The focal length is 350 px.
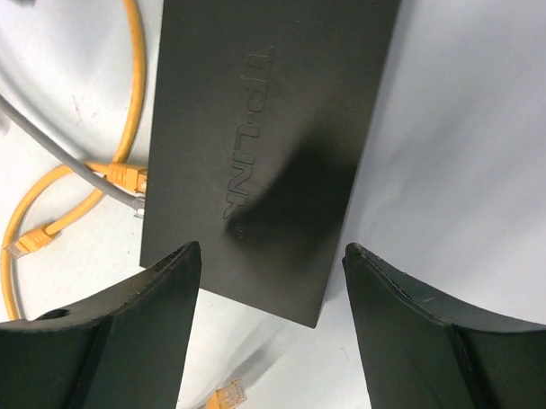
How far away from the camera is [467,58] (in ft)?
0.45

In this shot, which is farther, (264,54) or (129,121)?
(129,121)

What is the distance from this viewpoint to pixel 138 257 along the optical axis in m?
0.21

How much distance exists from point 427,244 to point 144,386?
0.12 m

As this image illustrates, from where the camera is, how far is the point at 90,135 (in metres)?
0.21

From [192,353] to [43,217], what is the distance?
0.13 meters

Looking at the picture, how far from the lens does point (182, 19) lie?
149 mm

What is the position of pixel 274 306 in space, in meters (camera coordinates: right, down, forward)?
(0.001, 0.047, 0.160)

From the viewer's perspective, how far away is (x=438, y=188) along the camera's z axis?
0.490 feet

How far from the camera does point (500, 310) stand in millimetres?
151

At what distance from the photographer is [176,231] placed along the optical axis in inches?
6.70

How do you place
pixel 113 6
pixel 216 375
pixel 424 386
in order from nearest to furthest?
1. pixel 424 386
2. pixel 113 6
3. pixel 216 375

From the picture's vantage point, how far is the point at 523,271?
0.475 ft

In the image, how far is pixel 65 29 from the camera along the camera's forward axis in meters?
0.20

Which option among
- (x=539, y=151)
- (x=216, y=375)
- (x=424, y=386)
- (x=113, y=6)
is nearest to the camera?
(x=424, y=386)

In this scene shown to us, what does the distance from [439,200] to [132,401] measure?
13.4 cm

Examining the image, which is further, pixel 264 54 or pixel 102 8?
pixel 102 8

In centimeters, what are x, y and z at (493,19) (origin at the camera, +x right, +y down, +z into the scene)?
(8.3, -7.0, 13.2)

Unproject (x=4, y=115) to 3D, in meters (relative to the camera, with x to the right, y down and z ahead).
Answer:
(-0.172, -0.057, 0.225)

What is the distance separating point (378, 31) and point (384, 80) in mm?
26

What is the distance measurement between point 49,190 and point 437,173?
0.23 meters

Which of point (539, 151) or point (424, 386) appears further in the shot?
point (539, 151)

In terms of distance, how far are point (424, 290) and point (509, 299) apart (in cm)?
8.5
